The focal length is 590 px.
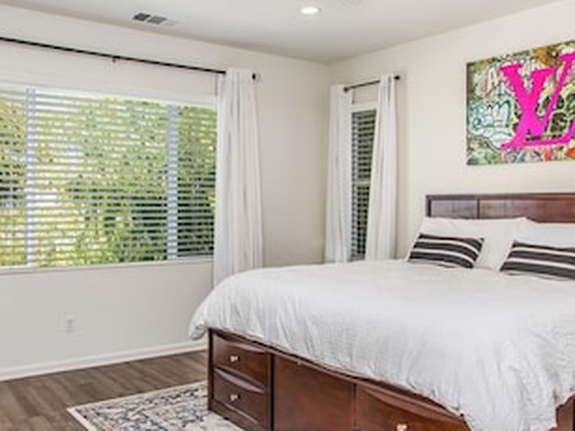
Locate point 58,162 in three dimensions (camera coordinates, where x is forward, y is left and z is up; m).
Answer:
(4.74, 1.82, 0.43)

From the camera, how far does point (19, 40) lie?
449 centimetres

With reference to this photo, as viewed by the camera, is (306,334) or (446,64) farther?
(446,64)

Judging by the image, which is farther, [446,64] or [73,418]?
[446,64]

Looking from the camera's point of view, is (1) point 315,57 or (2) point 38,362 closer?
(2) point 38,362

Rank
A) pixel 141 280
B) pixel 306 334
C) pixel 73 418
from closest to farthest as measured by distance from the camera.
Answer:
pixel 306 334
pixel 73 418
pixel 141 280

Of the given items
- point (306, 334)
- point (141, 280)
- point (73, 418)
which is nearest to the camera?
point (306, 334)

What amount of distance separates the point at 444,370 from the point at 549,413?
42cm

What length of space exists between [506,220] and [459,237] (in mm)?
353

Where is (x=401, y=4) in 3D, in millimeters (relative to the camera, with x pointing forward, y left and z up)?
(4278, -827, 1522)

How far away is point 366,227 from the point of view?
19.1 ft

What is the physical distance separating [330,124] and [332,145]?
251 mm

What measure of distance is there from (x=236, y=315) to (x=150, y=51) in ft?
9.09

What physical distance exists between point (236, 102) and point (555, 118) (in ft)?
8.90

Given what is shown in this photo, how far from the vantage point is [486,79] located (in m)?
4.67

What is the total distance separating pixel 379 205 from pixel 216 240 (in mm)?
1524

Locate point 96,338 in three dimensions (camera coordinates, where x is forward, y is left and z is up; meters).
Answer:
(4.92, 1.58, -1.01)

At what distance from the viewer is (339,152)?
591 centimetres

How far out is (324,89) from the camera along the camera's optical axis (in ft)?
20.6

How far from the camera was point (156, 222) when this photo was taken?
527 cm

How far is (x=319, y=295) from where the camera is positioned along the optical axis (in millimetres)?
2972

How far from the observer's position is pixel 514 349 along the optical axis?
2175mm

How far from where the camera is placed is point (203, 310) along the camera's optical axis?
3.71 m
